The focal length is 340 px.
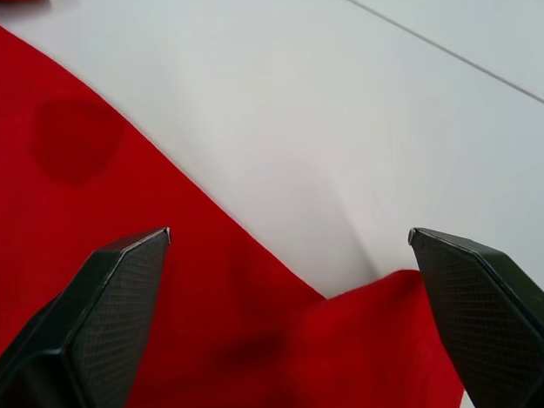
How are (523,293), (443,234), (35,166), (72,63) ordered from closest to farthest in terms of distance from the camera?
(523,293) → (443,234) → (35,166) → (72,63)

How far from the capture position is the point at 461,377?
2.94 inches

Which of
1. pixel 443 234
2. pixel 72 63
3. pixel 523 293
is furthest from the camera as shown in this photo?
pixel 72 63

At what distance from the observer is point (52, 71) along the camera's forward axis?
16.1cm

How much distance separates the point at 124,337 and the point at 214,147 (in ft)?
0.331

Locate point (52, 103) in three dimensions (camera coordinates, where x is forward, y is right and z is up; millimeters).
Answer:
(151, -99, 46)

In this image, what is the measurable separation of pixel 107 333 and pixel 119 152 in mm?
99

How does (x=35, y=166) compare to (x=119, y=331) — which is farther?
(x=35, y=166)

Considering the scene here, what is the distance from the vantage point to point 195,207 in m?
0.136

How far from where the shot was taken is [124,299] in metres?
0.070

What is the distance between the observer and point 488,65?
17.7cm

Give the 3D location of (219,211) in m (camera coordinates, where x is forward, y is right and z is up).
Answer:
(0.135, -0.021, -0.003)

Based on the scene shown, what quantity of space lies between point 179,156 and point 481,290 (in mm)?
126

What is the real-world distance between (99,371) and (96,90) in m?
0.150

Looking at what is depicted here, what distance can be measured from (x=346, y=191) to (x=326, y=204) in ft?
0.035

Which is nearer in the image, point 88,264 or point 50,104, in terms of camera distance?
point 88,264

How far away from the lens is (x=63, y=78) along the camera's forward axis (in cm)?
16.0

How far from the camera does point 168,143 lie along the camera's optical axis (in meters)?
0.156

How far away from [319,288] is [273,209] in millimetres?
37

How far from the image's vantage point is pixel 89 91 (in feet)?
0.519

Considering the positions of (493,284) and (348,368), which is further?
(348,368)

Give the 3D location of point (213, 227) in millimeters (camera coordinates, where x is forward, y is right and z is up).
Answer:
(131, -22, -9)

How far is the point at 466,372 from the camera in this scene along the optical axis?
7.3cm
